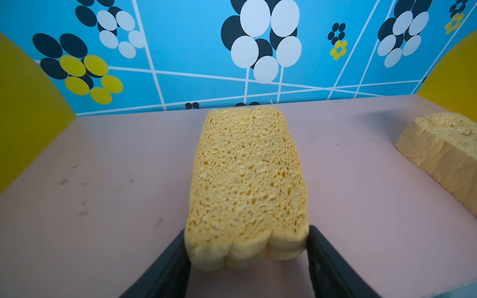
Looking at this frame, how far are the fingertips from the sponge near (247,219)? 0.9 inches
